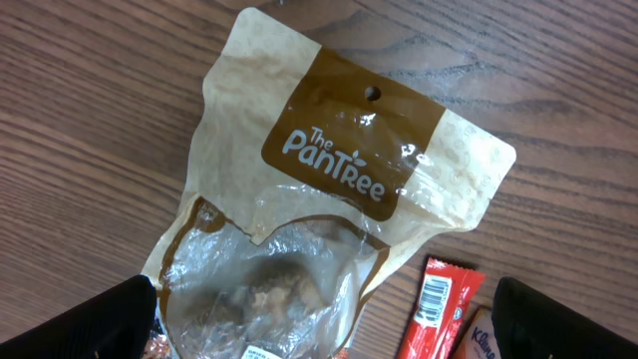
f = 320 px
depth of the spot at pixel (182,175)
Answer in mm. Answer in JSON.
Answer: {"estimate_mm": 186}
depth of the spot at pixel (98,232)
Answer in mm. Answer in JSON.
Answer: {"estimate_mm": 200}
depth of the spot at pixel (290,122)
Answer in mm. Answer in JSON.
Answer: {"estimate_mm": 154}
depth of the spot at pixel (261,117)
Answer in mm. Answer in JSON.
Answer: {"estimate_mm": 155}
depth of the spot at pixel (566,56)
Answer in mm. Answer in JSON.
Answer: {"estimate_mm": 158}
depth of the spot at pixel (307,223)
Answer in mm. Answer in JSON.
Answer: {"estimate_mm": 168}
